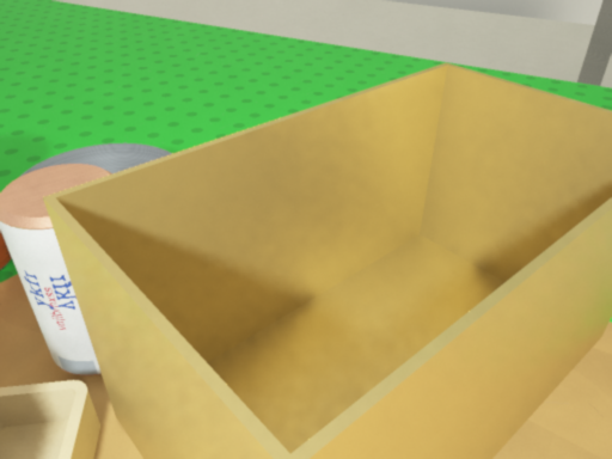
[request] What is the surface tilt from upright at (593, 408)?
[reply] 90 deg
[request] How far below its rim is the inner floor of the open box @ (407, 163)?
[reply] 15 centimetres
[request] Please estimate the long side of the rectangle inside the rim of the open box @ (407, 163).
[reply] 28 centimetres
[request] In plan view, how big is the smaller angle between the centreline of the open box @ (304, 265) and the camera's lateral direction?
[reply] 41 deg
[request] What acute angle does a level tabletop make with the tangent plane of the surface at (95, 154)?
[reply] 70 deg
